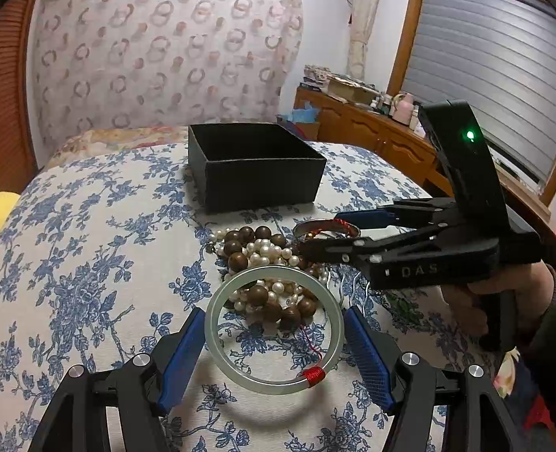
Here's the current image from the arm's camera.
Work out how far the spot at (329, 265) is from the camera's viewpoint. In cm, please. 20.9 cm
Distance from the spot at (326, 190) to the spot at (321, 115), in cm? 185.3 cm
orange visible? no
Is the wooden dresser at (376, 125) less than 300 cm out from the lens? yes
